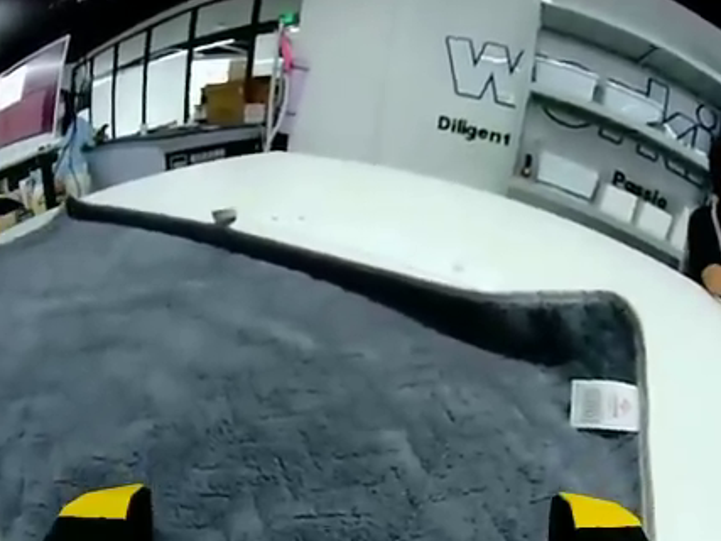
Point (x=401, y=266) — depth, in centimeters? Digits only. 35.1
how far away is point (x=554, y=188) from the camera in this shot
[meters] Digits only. 1.926
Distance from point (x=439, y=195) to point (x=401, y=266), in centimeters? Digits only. 40.2
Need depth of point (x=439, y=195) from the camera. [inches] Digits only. 27.7
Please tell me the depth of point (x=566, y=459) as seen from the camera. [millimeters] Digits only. 149
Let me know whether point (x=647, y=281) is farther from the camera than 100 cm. nope
